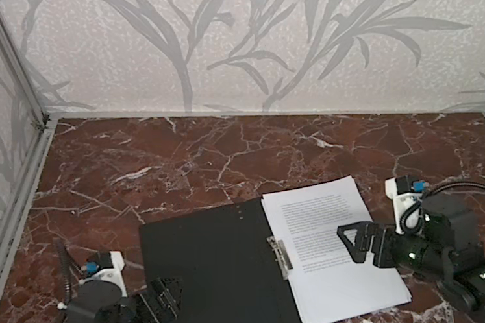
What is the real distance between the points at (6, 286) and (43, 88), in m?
0.505
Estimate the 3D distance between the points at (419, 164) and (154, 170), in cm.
63.5
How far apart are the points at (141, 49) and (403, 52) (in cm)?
62.4
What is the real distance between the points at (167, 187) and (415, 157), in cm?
60.0
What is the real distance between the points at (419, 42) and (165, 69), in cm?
60.9
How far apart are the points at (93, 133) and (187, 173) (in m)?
0.278
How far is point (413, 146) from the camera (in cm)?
117.3
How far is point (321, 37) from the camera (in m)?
1.114
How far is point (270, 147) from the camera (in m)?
1.176
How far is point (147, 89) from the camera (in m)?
1.218
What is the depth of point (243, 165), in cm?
114.0
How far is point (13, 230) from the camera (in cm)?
105.0
